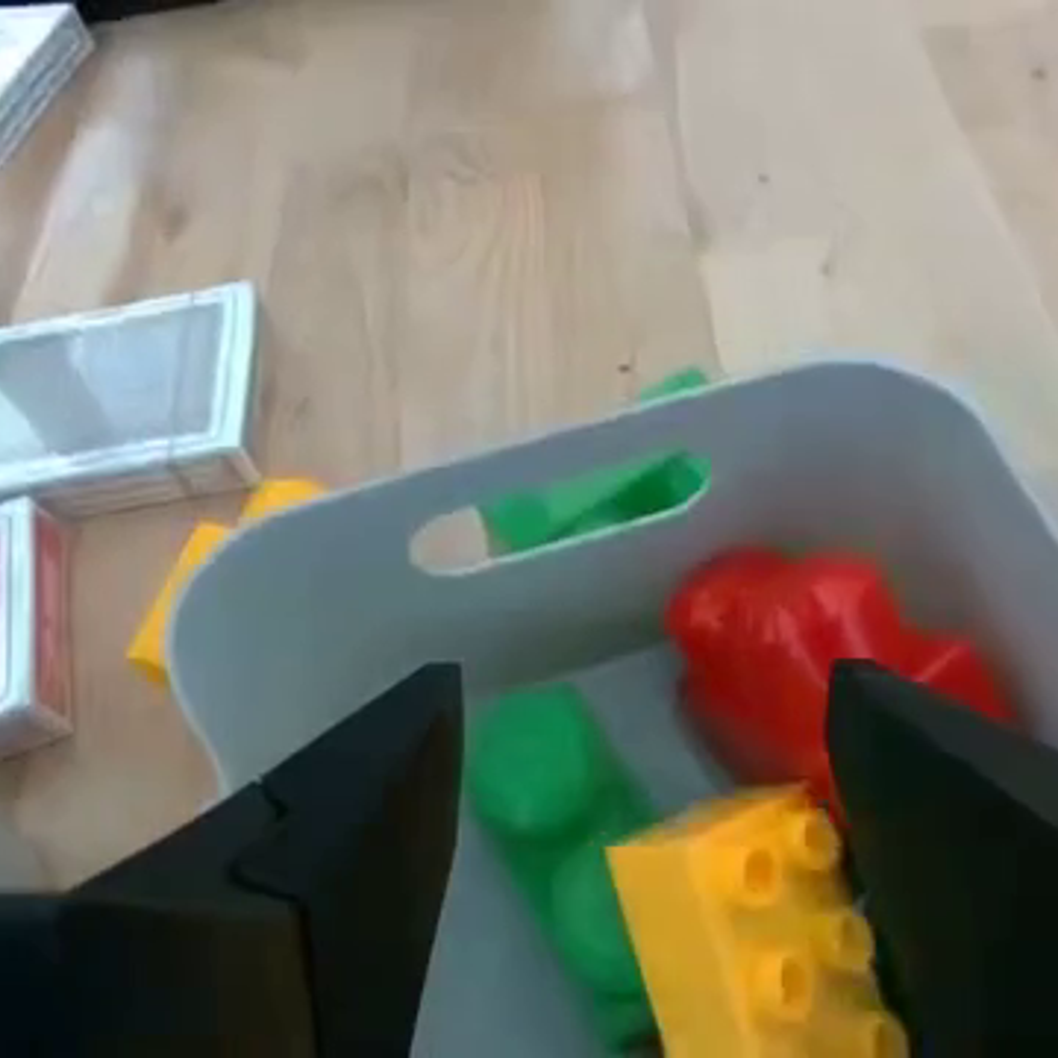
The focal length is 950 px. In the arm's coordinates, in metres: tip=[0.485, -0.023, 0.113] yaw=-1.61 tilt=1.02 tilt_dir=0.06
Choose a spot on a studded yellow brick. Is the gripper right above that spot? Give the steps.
Studded yellow brick: pixel (759, 889)
Going straight down, the gripper lands at: (666, 829)
Error right in the image ≈ 0.012 m
Error up in the image ≈ -0.009 m
Image right, in the arm's axes = (cos(yaw), sin(yaw)) = (cos(-1.61), sin(-1.61)) = (-0.039, -0.999)
Image up, in the arm's axes = (-sin(yaw), cos(yaw)) = (0.999, -0.039)
Move = error right · image right + error up · image up = 0.012 · (-0.039, -0.999) + (-0.009) · (0.999, -0.039) = (-0.009, -0.012) m
New position = tip + move = (0.485, -0.023) + (-0.009, -0.012) = (0.476, -0.035) m
Distance to move = √((-0.009)² + (-0.012)²) = 0.015 m
Lined up (within 0.02 m)? 0.015 < 0.02, so yes
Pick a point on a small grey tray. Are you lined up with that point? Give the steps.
Small grey tray: pixel (988, 559)
Going straight down, the gripper lands at: (666, 829)
Error right in the image ≈ 0.056 m
Error up in the image ≈ 0.039 m
Image right, in the arm's axes = (cos(yaw), sin(yaw)) = (cos(-1.61), sin(-1.61)) = (-0.039, -0.999)
Image up, in the arm's axes = (-sin(yaw), cos(yaw)) = (0.999, -0.039)
Move = error right · image right + error up · image up = 0.056 · (-0.039, -0.999) + 0.039 · (0.999, -0.039) = (0.037, -0.057) m
New position = tip + move = (0.485, -0.023) + (0.037, -0.057) = (0.522, -0.080) m
Distance to move = √(0.037² + (-0.057)²) = 0.068 m
Lined up (within 0.02 m)? 0.068 ≥ 0.02, so no
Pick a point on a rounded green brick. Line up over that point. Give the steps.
Rounded green brick: pixel (542, 771)
Going straight down, the gripper lands at: (666, 829)
Error right in the image ≈ -0.024 m
Error up in the image ≈ 0.021 m
Image right, in the arm's axes = (cos(yaw), sin(yaw)) = (cos(-1.61), sin(-1.61)) = (-0.039, -0.999)
Image up, in the arm's axes = (-sin(yaw), cos(yaw)) = (0.999, -0.039)
Move = error right · image right + error up · image up = -0.024 · (-0.039, -0.999) + 0.021 · (0.999, -0.039) = (0.022, 0.023) m
New position = tip + move = (0.485, -0.023) + (0.022, 0.023) = (0.507, 0.000) m
Distance to move = √(0.022² + 0.023²) = 0.032 m
Lined up to begin with (within 0.02 m)? 0.032 ≥ 0.02, so no
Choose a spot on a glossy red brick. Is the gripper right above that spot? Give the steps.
Glossy red brick: pixel (783, 645)
Going straight down, the gripper lands at: (666, 829)
Error right in the image ≈ 0.021 m
Error up in the image ≈ 0.028 m
Image right, in the arm's axes = (cos(yaw), sin(yaw)) = (cos(-1.61), sin(-1.61)) = (-0.039, -0.999)
Image up, in the arm's axes = (-sin(yaw), cos(yaw)) = (0.999, -0.039)
Move = error right · image right + error up · image up = 0.021 · (-0.039, -0.999) + 0.028 · (0.999, -0.039) = (0.027, -0.022) m
New position = tip + move = (0.485, -0.023) + (0.027, -0.022) = (0.512, -0.045) m
Distance to move = √(0.027² + (-0.022)²) = 0.035 m
Lined up (within 0.02 m)? 0.035 ≥ 0.02, so no
